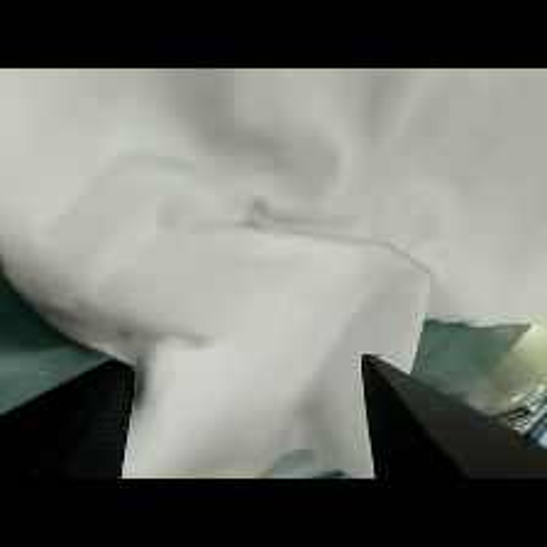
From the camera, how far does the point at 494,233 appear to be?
289 mm

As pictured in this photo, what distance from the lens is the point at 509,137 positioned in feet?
0.782

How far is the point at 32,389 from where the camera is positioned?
6.53 inches

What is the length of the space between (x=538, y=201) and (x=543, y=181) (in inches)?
0.58

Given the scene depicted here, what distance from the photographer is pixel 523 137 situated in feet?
0.804

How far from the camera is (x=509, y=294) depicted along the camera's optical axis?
0.354m

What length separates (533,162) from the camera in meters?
0.265

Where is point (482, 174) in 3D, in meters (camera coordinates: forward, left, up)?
(0.245, -0.095, 0.046)

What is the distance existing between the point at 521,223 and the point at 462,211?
6.4 centimetres

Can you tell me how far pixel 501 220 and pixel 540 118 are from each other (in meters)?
0.057

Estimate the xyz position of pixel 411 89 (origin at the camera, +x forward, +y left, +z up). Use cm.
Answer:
(18.3, -4.9, 6.1)

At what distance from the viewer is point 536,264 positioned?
0.353m

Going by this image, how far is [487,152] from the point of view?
0.774 ft

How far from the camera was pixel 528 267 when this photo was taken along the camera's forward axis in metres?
0.347

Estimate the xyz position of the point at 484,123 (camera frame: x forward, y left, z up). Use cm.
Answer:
(22.1, -8.7, 6.0)
